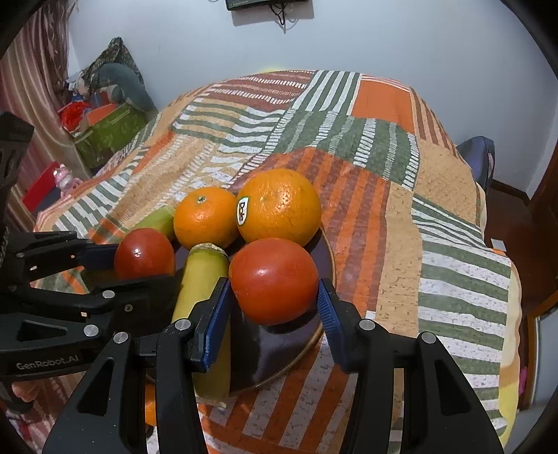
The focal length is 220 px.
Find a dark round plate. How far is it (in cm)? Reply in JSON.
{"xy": [262, 352], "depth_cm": 11.9}
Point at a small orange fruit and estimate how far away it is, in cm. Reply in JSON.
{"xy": [278, 204], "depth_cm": 14.5}
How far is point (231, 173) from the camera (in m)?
0.262
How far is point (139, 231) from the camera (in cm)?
12.8
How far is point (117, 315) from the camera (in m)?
0.080
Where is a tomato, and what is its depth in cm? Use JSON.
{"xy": [272, 275], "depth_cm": 9.9}
